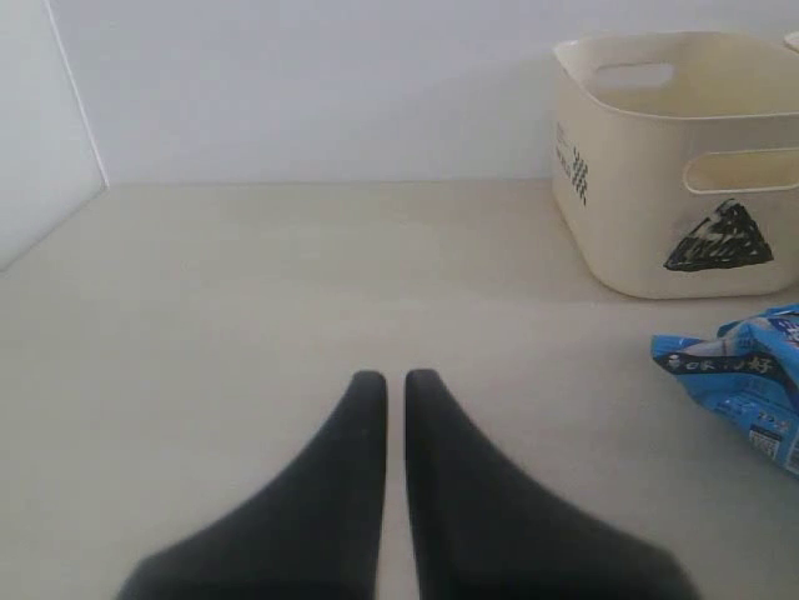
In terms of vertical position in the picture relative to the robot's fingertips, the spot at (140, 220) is further up.
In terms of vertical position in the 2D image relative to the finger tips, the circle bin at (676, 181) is further up.
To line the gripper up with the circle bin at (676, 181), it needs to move 17.3 cm right.
